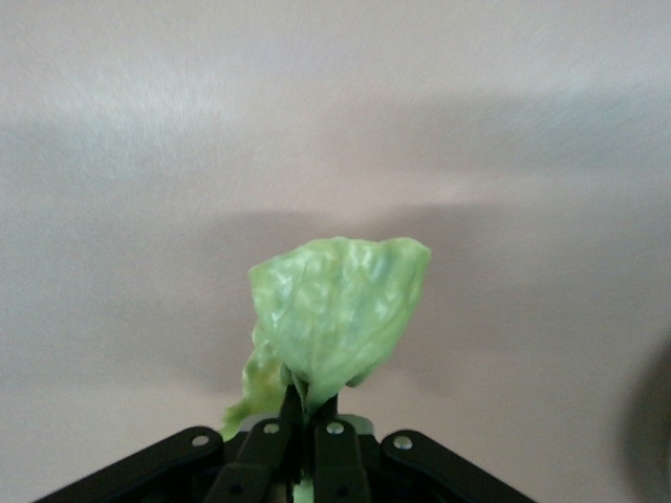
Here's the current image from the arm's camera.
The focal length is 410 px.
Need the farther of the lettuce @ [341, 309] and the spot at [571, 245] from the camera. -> The spot at [571, 245].
